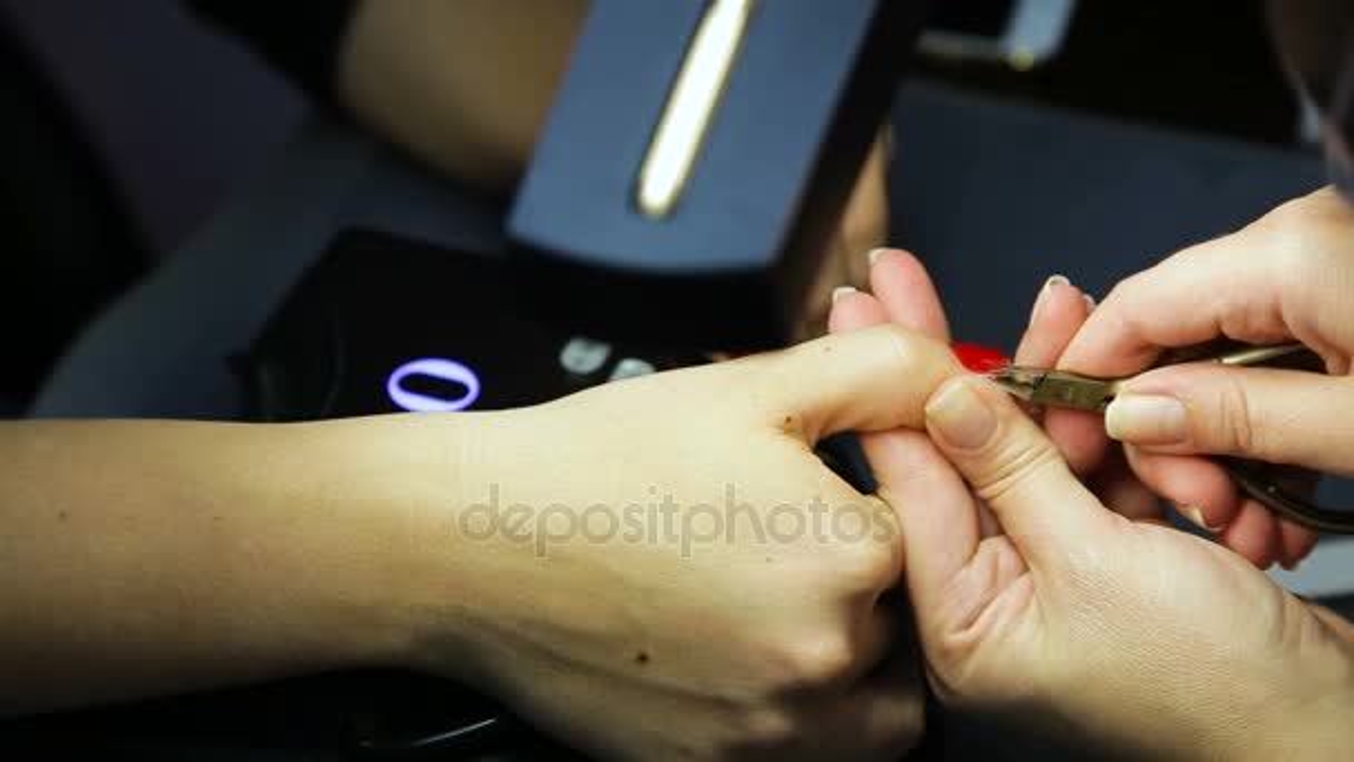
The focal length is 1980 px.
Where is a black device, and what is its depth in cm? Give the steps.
Pixel: (426, 339)
Edge pixels: (261, 335), (707, 357)
Size in pixels = sqrt((707 - 261)**2 + (357 - 335)**2) = 447 px
Real size ~ 16.5 cm
Depth = focal length * real size / size in pixels = 1980 * 16.5 / 447 = 73.1 cm
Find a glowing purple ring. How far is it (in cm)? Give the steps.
Pixel: (435, 373)
Edge pixels: (386, 386), (477, 384)
Size in pixels = sqrt((477 - 386)**2 + (386 - 384)**2) = 91 px
Real size ~ 3.3 cm
Depth = focal length * real size / size in pixels = 1980 * 3.3 / 91 = 71.8 cm
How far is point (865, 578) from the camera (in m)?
0.610
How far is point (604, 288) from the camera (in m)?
0.508
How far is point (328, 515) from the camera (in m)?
0.630
